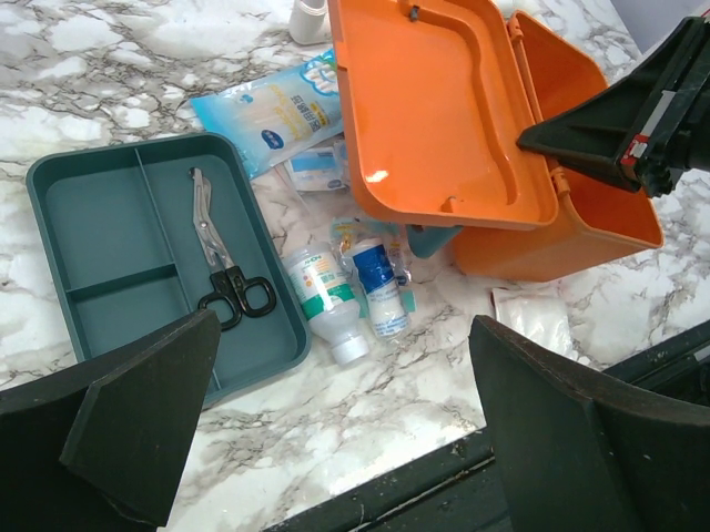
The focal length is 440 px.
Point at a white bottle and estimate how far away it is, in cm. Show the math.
Position in the image: (331, 309)
Edge pixels: (303, 247), (354, 359)
Span in pixels = sqrt((354 - 303)^2 + (359 - 247)^2) = 123 px
True span: about 9.9 cm
Distance from the camera = focal length * true span / span in pixels = 440 * 9.9 / 123 = 35.4 cm
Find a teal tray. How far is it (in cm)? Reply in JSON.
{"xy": [112, 205], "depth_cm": 35.1}
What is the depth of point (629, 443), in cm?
6.0
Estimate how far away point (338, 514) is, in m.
0.336
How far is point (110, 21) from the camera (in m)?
0.410
